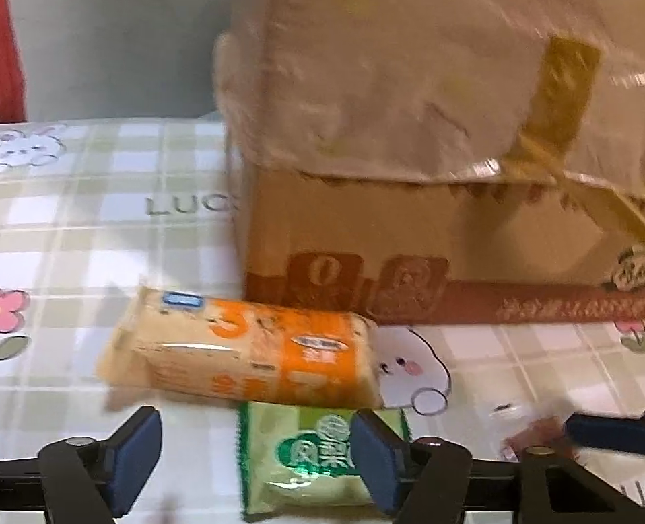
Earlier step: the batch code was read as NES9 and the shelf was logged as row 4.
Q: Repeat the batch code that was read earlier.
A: NES9
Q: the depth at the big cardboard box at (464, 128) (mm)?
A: 185 mm
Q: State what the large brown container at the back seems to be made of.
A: It seems to be made of cardboard.
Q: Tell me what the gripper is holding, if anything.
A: Nothing, its jaws are open
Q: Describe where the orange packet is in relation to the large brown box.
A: The orange packet is lying just in front of the box.
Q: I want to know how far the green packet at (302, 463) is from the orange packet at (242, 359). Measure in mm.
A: 48 mm
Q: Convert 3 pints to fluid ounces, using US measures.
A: 48 fluid ounces
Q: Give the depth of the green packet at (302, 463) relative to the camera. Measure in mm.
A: 179 mm
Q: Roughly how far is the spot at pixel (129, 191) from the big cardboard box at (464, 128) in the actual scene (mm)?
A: 227 mm
